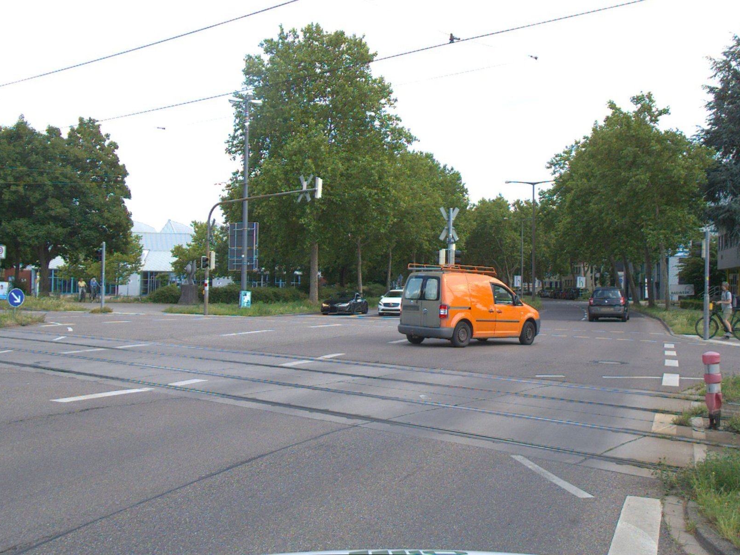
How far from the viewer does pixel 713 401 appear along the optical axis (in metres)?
10.1

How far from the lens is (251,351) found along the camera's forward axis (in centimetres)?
1691

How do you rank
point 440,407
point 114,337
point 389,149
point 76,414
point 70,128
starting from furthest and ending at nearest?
point 70,128, point 389,149, point 114,337, point 440,407, point 76,414

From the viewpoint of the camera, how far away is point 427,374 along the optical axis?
43.0 feet

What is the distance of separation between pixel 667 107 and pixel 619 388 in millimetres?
36666

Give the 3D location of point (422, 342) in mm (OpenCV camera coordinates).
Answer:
(1364, 1619, 19331)

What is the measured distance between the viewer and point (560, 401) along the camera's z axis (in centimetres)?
1015

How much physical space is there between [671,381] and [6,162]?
48.0 m

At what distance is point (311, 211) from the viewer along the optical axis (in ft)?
151

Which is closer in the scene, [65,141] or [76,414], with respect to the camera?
[76,414]

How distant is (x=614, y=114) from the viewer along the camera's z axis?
4398cm

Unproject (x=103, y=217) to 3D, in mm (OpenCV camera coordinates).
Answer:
(-18793, -4050, 52637)

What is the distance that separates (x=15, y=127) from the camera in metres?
51.5

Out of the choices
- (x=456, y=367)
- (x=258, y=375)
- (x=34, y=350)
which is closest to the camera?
(x=258, y=375)

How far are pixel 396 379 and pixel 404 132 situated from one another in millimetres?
40144

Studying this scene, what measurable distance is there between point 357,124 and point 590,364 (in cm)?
3857

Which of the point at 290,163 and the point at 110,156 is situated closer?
the point at 290,163

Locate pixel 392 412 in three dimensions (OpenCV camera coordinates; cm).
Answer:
(28, 155, 903)

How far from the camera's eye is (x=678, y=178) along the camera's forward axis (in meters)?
41.1

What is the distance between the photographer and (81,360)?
14454 mm

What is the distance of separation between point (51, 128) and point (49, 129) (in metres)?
0.38

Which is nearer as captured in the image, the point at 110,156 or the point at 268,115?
the point at 268,115

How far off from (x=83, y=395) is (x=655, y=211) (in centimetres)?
4127
